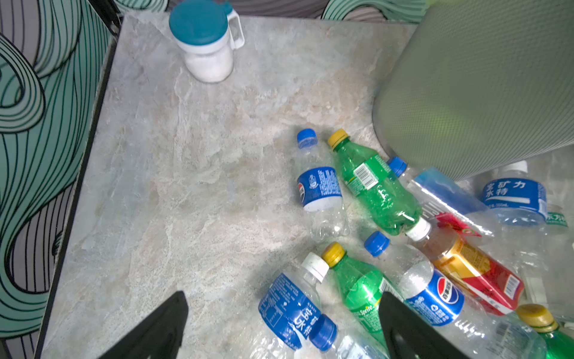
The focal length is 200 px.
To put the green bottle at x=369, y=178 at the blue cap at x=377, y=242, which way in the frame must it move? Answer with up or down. down
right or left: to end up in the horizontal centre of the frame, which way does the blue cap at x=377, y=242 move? left
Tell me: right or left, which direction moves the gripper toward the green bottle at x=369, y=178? right
